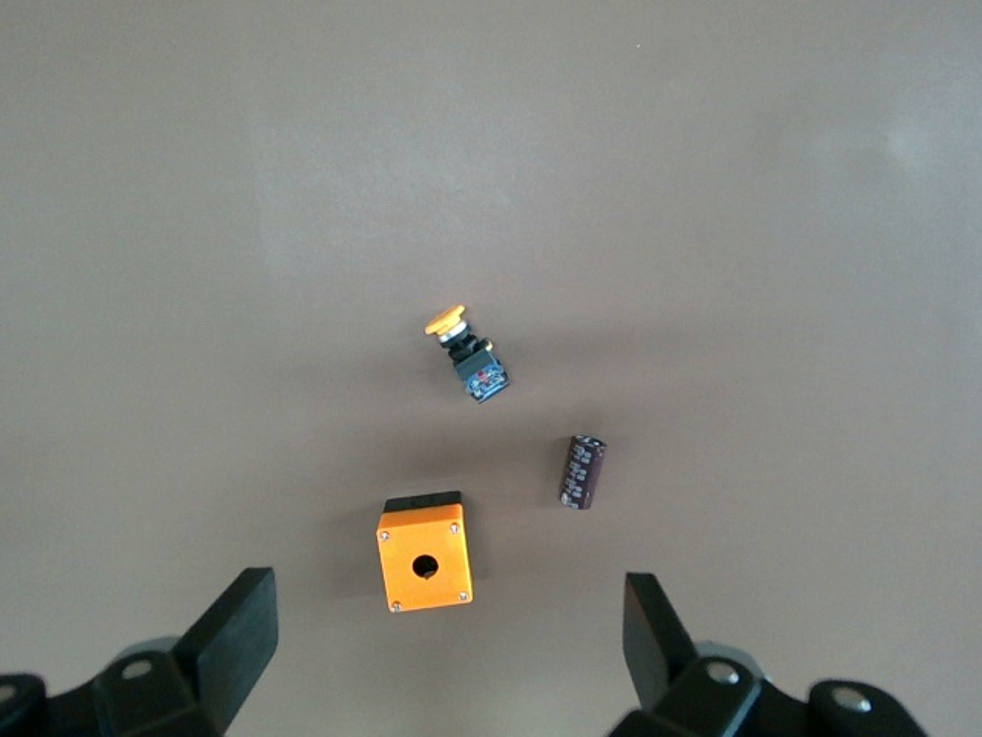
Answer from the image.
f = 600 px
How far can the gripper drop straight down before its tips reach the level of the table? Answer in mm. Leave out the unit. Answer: 370
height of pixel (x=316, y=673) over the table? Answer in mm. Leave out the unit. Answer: 0
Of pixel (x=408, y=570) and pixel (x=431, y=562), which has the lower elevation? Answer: pixel (x=431, y=562)
